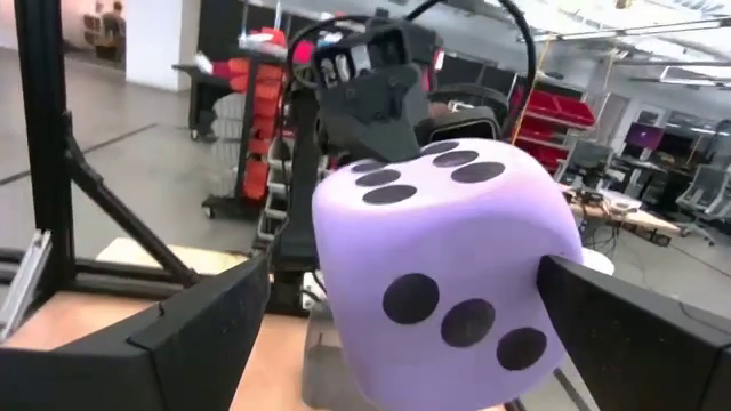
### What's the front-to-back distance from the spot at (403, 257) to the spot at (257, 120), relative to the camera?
approx. 239.5 cm

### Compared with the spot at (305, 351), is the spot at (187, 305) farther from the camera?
no

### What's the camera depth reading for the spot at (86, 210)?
approx. 238.2 cm

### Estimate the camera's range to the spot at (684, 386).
approx. 6.3 cm

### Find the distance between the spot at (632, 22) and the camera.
approx. 449.6 cm

